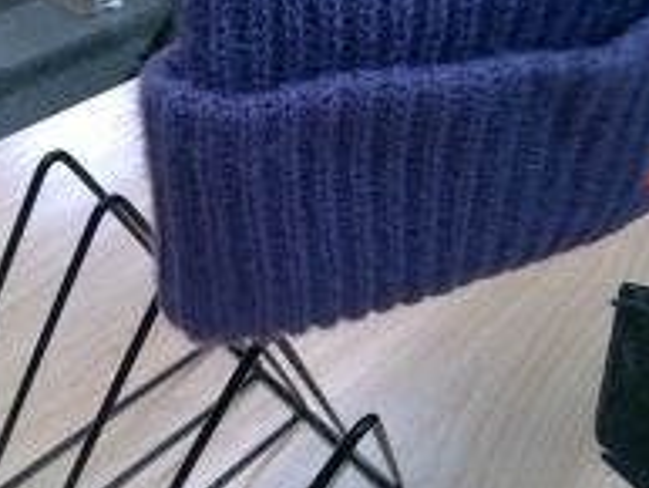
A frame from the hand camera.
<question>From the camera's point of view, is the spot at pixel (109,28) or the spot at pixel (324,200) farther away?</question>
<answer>The spot at pixel (109,28) is farther.</answer>
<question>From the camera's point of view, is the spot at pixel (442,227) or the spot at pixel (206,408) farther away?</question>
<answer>The spot at pixel (206,408) is farther.</answer>
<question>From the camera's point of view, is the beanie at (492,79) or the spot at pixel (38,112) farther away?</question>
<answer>The spot at pixel (38,112) is farther.</answer>
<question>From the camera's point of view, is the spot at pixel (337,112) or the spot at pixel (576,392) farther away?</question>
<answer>The spot at pixel (576,392) is farther.</answer>
